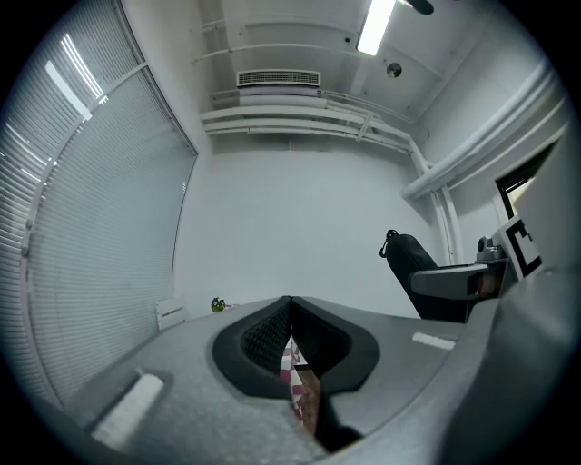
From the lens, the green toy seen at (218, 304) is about 0.791 metres away.
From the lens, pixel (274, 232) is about 1.382 metres away.
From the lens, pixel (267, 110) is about 1.190 metres away.
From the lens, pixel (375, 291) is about 1.283 metres away.
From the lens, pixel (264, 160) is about 1.612 metres away.
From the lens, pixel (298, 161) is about 1.637 metres away.
